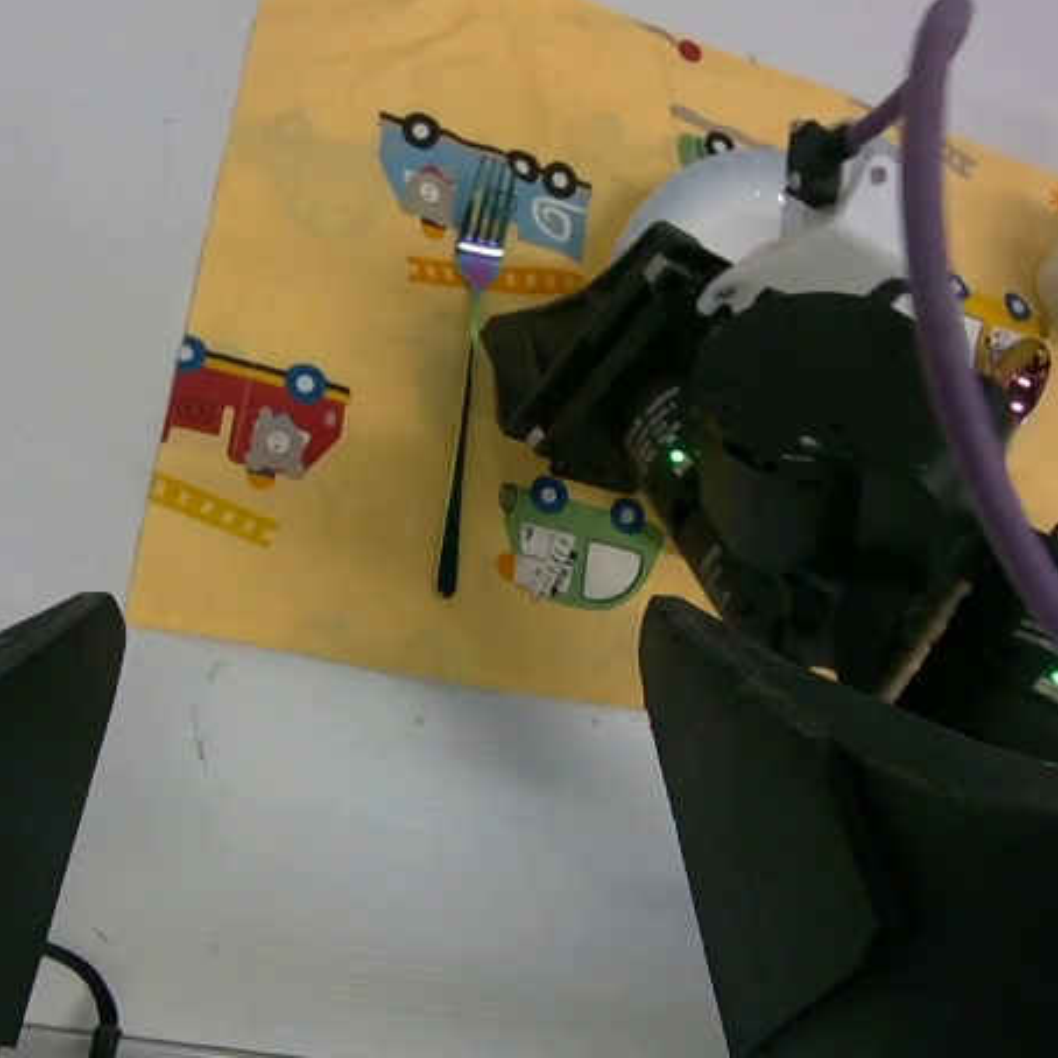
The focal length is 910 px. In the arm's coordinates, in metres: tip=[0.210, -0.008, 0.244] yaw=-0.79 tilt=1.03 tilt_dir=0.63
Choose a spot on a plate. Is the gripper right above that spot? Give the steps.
Plate: at (723, 196)
Going straight down, the gripper lands at: (259, 622)
Gap right in the picture ≈ 0.215 m
Gap up in the picture ≈ 0.201 m
Picture right, in the arm's axes = (cos(yaw), sin(yaw)) = (cos(-0.79), sin(-0.79)) = (0.704, -0.710)
Picture up, in the arm's axes = (-sin(yaw), cos(yaw)) = (0.710, 0.704)
Move = gap right · picture right + gap up · picture up = 0.215 · (0.704, -0.710) + 0.201 · (0.710, 0.704) = (0.294, -0.011) m
Target = tip + move = (0.210, -0.008) + (0.294, -0.011) = (0.504, -0.019) m
Length of the move = √(0.294² + (-0.011)²) = 0.294 m
Lined up (within 0.02 m)? 0.294 ≥ 0.02, so no
